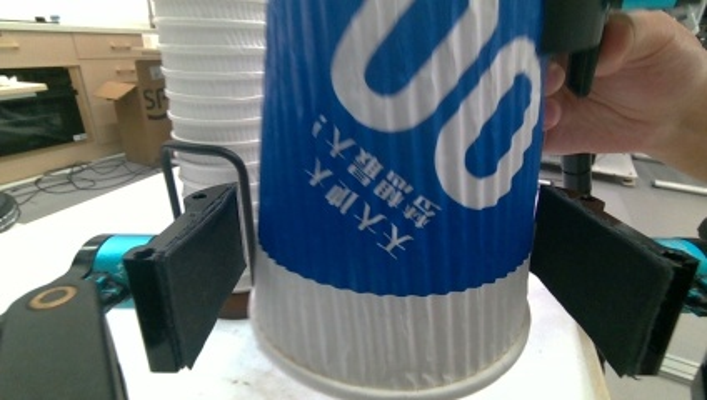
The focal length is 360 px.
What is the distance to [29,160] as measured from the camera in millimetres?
2172

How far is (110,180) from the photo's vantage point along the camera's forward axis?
7.183ft

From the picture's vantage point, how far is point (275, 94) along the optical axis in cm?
7.9

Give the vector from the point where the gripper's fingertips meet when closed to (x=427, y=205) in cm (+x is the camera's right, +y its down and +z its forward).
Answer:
(0.4, -0.6, -4.9)

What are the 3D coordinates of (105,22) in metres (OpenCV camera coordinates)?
(-1.781, -1.276, 2.580)

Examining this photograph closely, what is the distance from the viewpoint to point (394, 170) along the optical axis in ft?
0.20

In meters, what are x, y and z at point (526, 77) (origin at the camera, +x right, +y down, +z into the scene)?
(0.031, -0.022, 0.064)

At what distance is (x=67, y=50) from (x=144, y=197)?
2557 millimetres

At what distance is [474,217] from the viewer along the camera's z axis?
6.7cm

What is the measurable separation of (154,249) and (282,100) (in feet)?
0.13

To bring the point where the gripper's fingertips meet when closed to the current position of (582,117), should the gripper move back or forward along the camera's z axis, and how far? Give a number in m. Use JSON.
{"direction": "forward", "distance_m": 0.067}

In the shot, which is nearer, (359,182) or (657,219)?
(359,182)

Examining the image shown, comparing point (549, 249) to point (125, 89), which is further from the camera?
point (125, 89)

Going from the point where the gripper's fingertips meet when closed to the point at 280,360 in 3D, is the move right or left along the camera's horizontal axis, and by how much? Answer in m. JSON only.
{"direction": "left", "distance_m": 0.028}

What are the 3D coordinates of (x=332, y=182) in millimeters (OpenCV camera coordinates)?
(-4, -3, 67)

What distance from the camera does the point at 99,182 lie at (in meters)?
2.15

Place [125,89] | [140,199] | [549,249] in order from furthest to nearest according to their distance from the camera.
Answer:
[125,89] > [140,199] > [549,249]

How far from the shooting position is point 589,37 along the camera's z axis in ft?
0.24

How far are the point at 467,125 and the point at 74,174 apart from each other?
2.82 m

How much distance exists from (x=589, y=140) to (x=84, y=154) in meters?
2.98

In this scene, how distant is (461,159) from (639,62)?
5.56 inches

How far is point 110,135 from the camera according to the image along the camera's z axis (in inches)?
101.17

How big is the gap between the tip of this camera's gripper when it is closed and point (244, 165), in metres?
0.15

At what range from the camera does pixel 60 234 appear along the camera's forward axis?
0.37 metres

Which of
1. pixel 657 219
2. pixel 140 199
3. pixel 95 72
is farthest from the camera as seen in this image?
pixel 95 72

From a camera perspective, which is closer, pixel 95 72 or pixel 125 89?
pixel 125 89

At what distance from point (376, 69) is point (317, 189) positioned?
0.092ft
